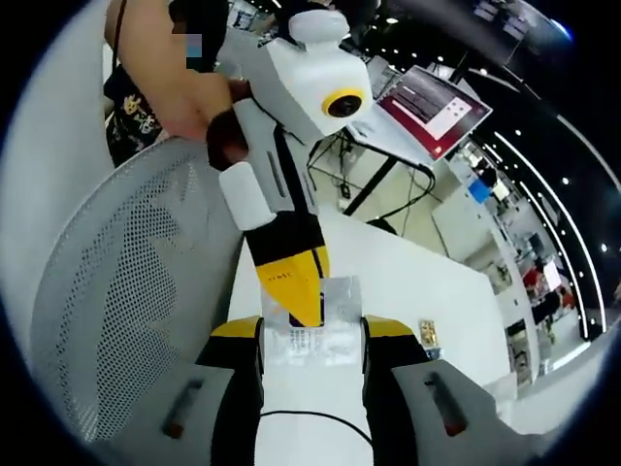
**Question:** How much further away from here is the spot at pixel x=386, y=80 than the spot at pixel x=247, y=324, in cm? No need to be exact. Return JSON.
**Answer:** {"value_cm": 354}

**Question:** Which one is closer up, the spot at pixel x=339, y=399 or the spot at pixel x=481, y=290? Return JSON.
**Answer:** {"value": "spot at pixel x=339, y=399"}

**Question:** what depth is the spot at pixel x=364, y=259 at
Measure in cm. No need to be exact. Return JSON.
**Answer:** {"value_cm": 41}

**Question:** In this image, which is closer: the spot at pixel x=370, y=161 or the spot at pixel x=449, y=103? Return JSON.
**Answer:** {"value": "spot at pixel x=449, y=103"}

